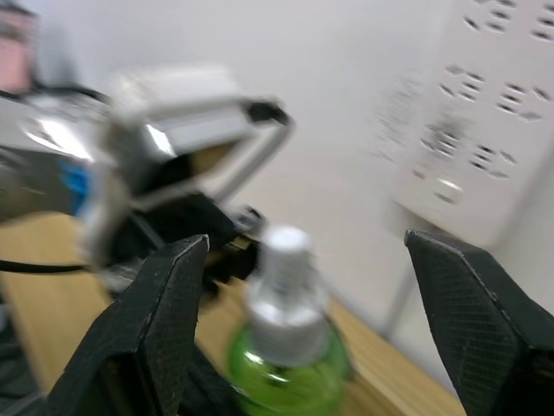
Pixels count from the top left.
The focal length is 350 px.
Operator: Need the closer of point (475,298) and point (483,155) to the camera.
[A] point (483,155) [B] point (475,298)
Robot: B
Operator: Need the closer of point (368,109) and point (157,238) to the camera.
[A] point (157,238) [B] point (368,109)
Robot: A
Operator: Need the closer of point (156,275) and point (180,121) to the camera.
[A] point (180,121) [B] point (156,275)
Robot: B
